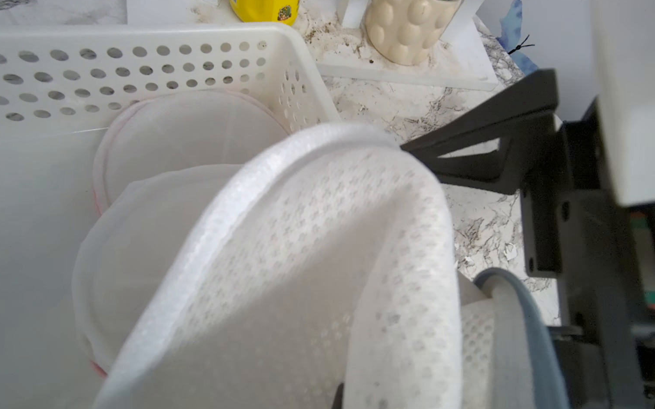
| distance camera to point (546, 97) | 10.5 cm |
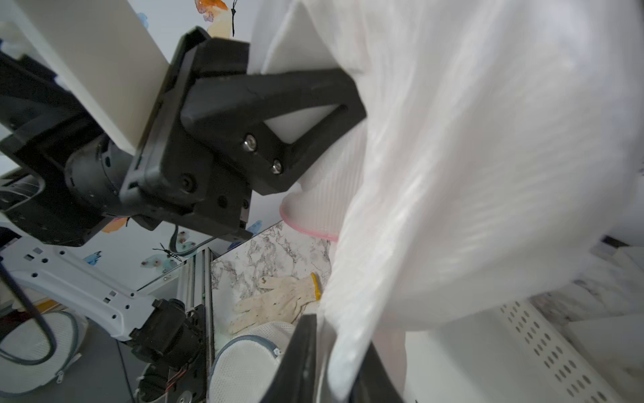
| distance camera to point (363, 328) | 6.6 cm |
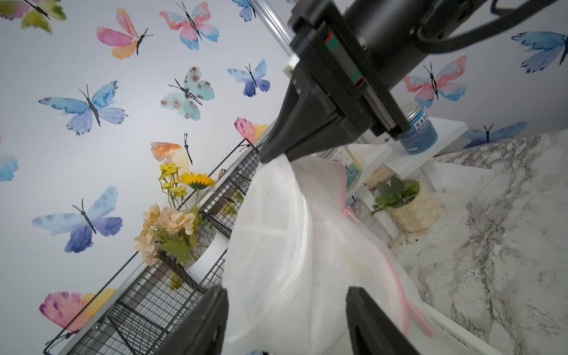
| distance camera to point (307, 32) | 10.7 cm |
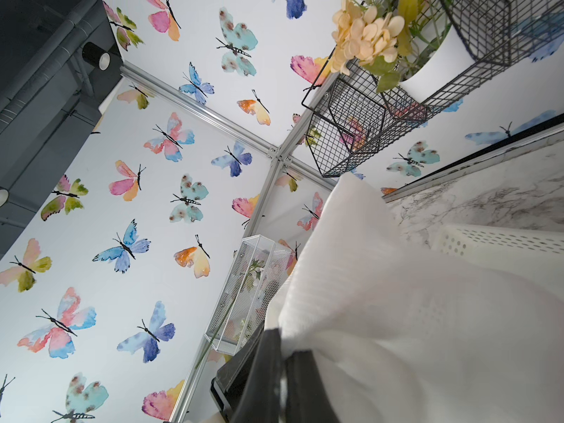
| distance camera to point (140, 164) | 71.1 cm |
